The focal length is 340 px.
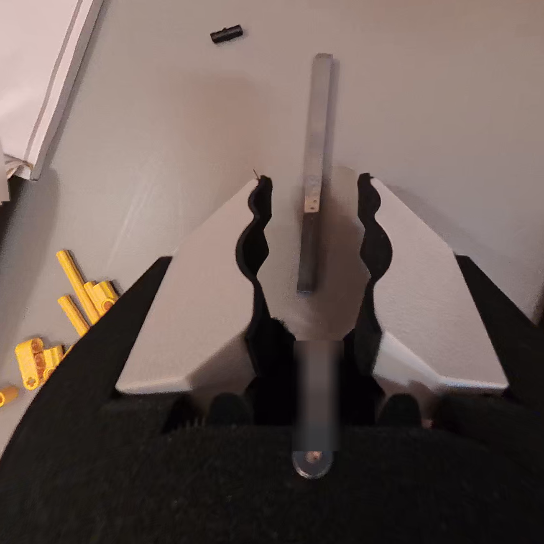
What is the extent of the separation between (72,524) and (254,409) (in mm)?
133

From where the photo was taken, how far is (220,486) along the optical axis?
0.053 m

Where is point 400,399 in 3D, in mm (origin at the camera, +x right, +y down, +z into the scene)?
(24, 22, 61)

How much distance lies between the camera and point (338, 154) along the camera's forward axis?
160mm

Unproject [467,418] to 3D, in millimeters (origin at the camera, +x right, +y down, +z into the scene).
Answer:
(34, 25, 58)

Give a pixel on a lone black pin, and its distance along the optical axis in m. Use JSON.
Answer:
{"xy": [227, 34], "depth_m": 0.157}

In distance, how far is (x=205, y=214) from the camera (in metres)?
0.176

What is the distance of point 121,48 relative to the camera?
0.172m

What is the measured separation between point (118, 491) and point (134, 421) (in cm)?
1.2

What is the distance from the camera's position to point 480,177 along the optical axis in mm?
148

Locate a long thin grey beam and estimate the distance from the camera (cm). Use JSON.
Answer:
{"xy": [319, 149], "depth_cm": 15.9}

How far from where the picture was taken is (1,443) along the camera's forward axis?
0.211 meters

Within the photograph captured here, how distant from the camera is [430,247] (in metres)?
0.091

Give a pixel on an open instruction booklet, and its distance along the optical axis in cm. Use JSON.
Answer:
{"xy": [17, 15], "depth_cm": 17.5}

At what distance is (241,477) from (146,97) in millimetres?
180

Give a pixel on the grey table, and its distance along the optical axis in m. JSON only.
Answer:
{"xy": [460, 88], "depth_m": 0.144}

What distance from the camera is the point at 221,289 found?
8.7cm
